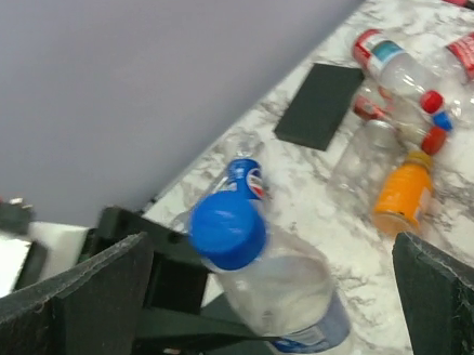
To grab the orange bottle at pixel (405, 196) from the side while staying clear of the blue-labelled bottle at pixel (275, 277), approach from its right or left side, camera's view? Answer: right
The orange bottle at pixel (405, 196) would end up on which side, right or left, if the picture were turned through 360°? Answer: right
